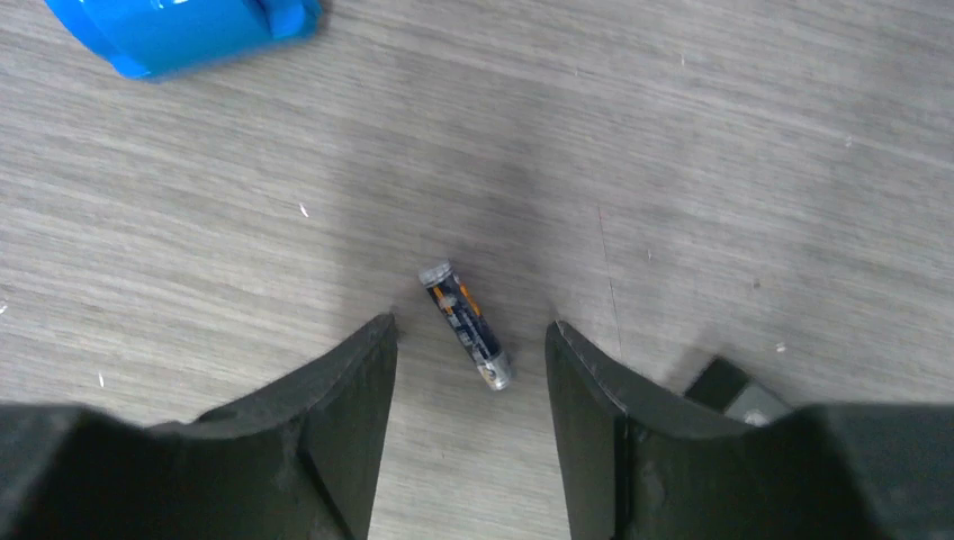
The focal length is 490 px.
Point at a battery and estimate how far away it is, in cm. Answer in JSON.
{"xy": [448, 291], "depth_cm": 14.4}
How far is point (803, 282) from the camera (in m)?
0.15
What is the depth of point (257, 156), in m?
0.14
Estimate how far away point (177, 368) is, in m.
0.16
